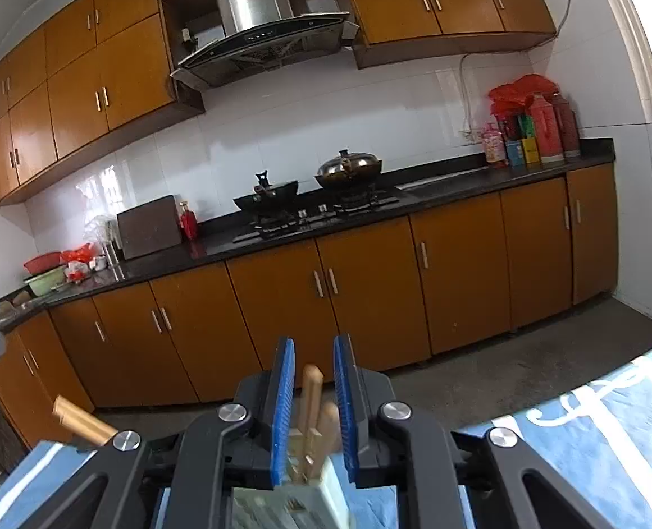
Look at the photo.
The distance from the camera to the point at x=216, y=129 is 1.74 meters.
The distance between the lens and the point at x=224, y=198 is 1.83 meters.
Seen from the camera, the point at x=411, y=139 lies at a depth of 1.75 meters.
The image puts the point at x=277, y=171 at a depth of 1.80 meters.
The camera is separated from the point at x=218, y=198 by 1.83 meters.
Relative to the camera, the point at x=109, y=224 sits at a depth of 1.83 meters.
